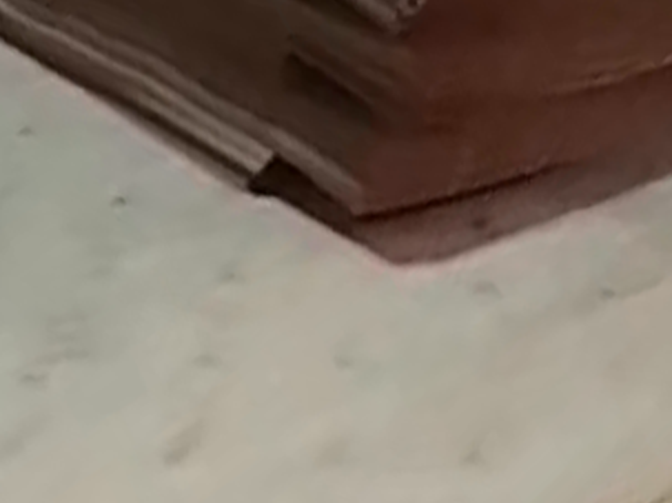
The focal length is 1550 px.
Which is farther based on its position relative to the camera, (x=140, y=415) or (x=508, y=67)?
(x=508, y=67)

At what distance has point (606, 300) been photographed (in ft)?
2.82

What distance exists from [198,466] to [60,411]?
8.6 cm

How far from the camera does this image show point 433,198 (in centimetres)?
94.9

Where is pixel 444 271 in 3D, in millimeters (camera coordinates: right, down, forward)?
(62, 11, 885)

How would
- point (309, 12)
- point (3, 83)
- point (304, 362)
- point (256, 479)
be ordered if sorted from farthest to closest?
point (3, 83), point (309, 12), point (304, 362), point (256, 479)

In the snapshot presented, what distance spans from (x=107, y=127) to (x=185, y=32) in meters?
0.16

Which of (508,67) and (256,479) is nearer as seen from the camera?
(256,479)

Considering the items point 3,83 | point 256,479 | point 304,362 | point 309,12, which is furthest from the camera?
point 3,83

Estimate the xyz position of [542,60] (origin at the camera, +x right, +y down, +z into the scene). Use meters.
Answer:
(0.126, -0.116, 0.935)

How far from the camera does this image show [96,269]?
908 mm

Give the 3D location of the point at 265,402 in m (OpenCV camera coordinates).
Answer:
(-0.034, 0.073, 0.757)

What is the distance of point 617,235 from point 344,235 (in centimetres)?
16.4

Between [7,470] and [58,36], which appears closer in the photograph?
[7,470]

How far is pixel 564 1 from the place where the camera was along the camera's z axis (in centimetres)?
91.7

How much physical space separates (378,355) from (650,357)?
0.14 m

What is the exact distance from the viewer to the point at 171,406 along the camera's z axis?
75.6 centimetres

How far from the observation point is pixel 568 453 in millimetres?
732

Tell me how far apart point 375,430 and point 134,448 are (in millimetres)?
114

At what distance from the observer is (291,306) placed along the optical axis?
855mm

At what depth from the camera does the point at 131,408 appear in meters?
0.76

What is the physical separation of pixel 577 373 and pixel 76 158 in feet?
1.30

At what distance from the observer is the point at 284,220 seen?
947 mm
